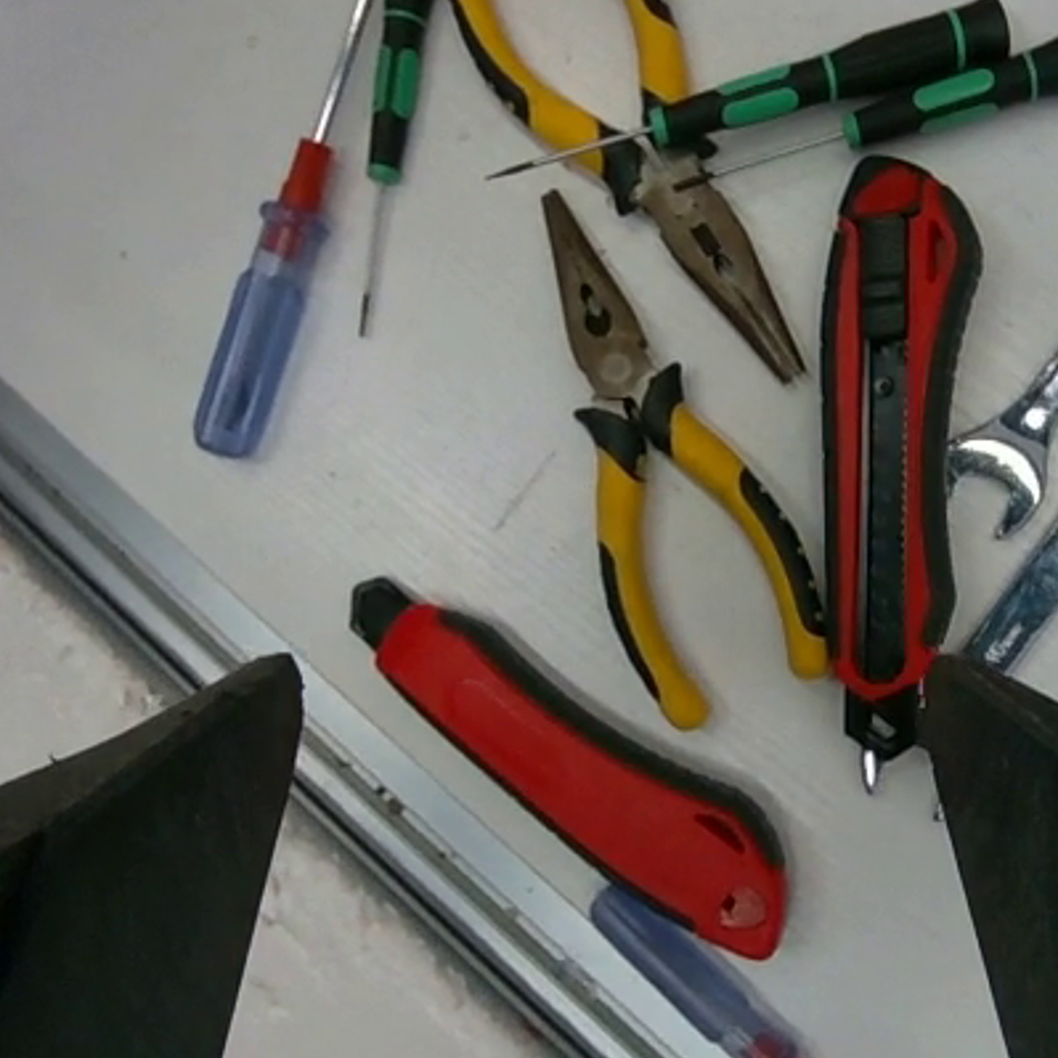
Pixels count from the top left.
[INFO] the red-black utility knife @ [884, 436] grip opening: 3 cm.
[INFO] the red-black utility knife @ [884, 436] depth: 27 cm.
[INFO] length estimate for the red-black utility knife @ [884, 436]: 16 cm.
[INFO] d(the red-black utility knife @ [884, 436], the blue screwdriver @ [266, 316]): 19 cm.
